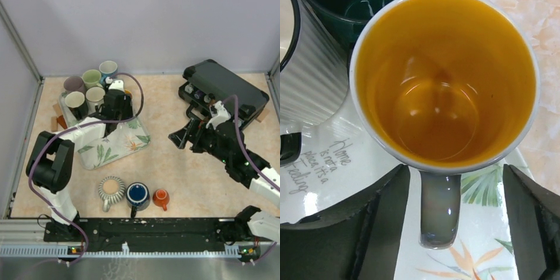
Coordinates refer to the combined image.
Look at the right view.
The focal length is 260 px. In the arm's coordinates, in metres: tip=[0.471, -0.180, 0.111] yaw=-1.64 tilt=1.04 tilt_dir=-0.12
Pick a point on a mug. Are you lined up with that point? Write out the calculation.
Mug: at (443, 85)
Where the gripper would land if lowered vertically: (455, 171)
Offset right in the image ~ -0.006 m
Offset up in the image ~ 0.061 m
Image right, in the arm's axes = (cos(yaw), sin(yaw)) = (cos(-1.64), sin(-1.64)) = (-0.069, -0.998)
Image up, in the arm's axes = (-sin(yaw), cos(yaw)) = (0.998, -0.069)
Move = offset right * image right + offset up * image up = -0.006 * (-0.069, -0.998) + 0.061 * (0.998, -0.069) = (0.061, 0.002) m
New position = tip + move = (0.471, -0.180) + (0.061, 0.002) = (0.532, -0.178) m
Length of the move = sqrt(0.061**2 + 0.002**2) = 0.061 m
Lined up (within 0.02 m)? 0.061 >= 0.02, so no
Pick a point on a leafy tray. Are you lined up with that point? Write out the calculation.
Leafy tray: at (478, 256)
Where the gripper would land if lowered vertically: (455, 171)
Offset right in the image ~ 0.031 m
Offset up in the image ~ -0.072 m
Image right, in the arm's axes = (cos(yaw), sin(yaw)) = (cos(-1.64), sin(-1.64)) = (-0.069, -0.998)
Image up, in the arm's axes = (-sin(yaw), cos(yaw)) = (0.998, -0.069)
Move = offset right * image right + offset up * image up = 0.031 * (-0.069, -0.998) + (-0.072) * (0.998, -0.069) = (-0.074, -0.026) m
New position = tip + move = (0.471, -0.180) + (-0.074, -0.026) = (0.397, -0.206) m
Length of the move = sqrt((-0.074)**2 + (-0.026)**2) = 0.078 m
Lined up (within 0.02 m)? 0.078 >= 0.02, so no
